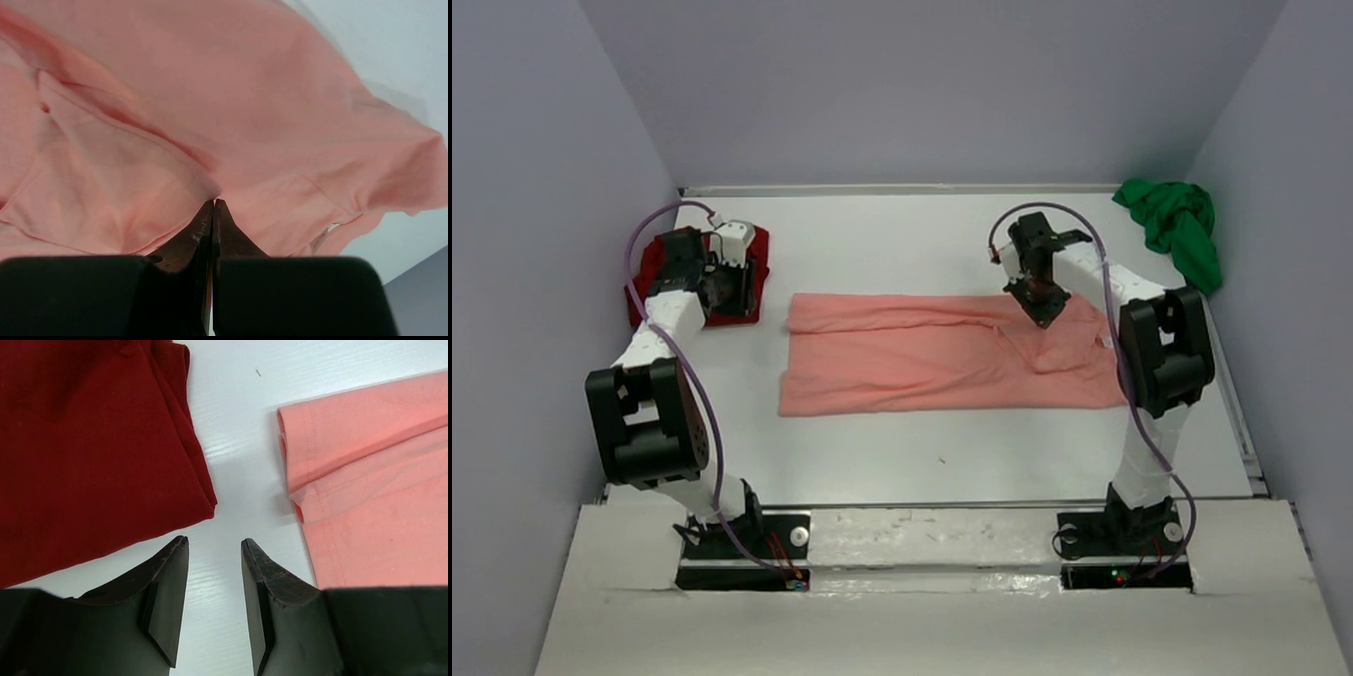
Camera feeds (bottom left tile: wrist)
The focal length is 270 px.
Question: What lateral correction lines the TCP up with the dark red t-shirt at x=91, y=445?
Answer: left 9 centimeters

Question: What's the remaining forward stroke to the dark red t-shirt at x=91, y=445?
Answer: 8 centimeters

